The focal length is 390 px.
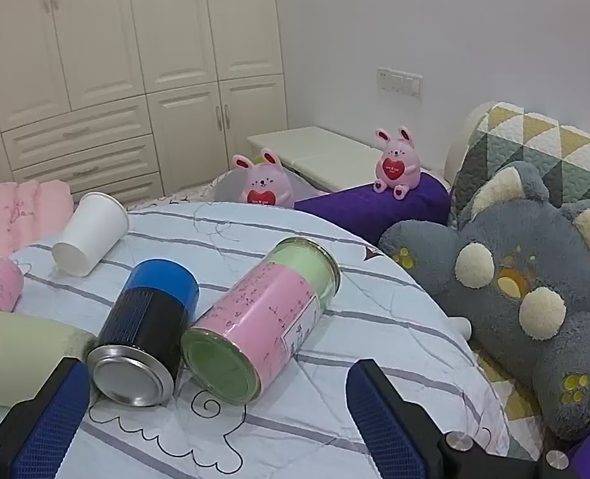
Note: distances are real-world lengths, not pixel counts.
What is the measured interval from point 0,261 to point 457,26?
1282 millimetres

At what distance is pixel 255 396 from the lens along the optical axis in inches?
9.33

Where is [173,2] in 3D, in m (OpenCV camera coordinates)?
(-0.552, -1.221, 1.645)

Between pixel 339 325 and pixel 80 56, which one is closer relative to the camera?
pixel 339 325

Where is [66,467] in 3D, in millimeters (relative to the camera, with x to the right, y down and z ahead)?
(-142, 151, 189)

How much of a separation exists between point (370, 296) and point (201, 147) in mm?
1876

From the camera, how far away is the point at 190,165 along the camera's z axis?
2.06 m

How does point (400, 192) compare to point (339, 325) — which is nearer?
point (339, 325)

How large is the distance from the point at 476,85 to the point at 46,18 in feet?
6.05

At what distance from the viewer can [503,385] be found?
0.63 metres

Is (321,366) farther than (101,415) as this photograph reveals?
Yes

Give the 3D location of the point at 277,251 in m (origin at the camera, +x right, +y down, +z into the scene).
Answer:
(-0.014, 0.010, 0.323)

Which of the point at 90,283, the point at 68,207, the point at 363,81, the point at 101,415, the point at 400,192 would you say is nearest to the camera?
the point at 101,415

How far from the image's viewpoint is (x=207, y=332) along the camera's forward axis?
232 millimetres

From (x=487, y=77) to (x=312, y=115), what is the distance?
110.2cm

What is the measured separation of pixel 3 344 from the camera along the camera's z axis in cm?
20.6

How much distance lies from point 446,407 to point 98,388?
0.26 m

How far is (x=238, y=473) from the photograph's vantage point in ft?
0.67

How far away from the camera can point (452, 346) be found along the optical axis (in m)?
0.30

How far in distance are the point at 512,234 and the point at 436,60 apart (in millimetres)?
744

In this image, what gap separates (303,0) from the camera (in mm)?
1659

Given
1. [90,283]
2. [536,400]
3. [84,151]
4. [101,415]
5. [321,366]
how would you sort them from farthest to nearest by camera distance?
[84,151] → [536,400] → [90,283] → [321,366] → [101,415]

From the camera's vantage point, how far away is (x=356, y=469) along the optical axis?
0.20 m
